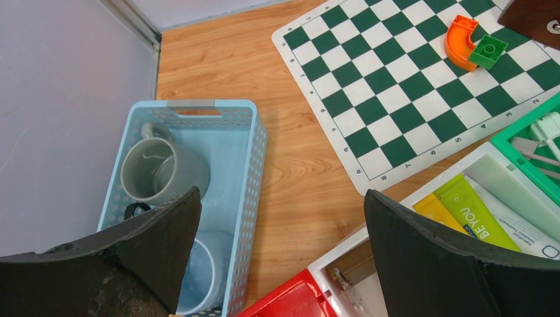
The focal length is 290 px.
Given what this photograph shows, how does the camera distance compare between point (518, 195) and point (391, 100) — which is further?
point (391, 100)

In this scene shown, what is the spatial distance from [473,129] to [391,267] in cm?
35.7

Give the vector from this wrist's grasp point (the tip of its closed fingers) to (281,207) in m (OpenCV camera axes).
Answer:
(-0.004, 0.050, 0.274)

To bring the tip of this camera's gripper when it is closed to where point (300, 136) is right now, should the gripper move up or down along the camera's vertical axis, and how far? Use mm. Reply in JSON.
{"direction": "up", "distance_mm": 56}

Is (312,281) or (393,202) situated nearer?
(393,202)

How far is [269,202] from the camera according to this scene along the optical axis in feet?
1.407

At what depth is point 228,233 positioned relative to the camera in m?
0.428

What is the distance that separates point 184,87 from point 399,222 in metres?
0.510

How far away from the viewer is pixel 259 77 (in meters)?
0.496

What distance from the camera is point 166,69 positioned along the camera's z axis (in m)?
0.555

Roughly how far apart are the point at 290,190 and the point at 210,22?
1.235ft

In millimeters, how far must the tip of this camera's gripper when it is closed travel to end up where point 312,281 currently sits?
200

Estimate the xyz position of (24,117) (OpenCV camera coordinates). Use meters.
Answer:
(-0.332, -0.056, 0.359)

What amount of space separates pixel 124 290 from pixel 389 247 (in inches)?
3.67

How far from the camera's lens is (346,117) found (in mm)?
435

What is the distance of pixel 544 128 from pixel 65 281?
445 mm

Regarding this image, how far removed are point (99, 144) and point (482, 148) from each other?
1.770ft

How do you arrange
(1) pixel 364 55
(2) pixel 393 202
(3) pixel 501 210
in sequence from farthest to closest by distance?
(1) pixel 364 55, (3) pixel 501 210, (2) pixel 393 202

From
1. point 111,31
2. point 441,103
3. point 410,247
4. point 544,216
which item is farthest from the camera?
point 111,31

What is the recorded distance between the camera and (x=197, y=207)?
0.466ft

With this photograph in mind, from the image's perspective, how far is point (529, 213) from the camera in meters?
0.295

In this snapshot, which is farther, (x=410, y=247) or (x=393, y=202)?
(x=393, y=202)

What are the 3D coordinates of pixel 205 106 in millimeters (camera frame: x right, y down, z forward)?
(-114, -78, 407)

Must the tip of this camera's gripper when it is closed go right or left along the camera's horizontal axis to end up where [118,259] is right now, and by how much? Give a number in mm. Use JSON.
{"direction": "left", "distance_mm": 42}

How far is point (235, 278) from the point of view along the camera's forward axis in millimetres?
343

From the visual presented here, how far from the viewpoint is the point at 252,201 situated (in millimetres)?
396

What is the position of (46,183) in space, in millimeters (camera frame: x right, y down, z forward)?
(-319, 30, 377)
